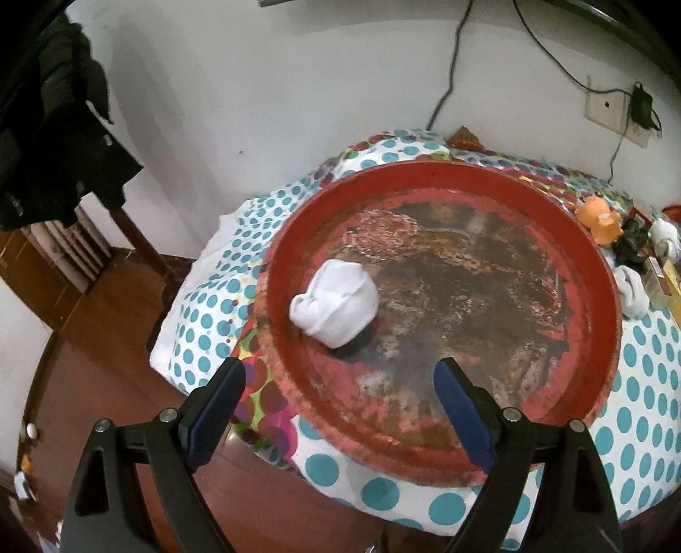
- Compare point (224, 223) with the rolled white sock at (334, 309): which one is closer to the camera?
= rolled white sock at (334, 309)
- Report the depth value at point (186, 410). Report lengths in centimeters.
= 7.0
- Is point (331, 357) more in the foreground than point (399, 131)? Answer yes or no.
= Yes.
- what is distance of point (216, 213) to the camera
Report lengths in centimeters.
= 80.0
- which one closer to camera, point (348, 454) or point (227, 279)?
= point (348, 454)
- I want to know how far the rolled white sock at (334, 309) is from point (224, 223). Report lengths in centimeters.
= 55.2
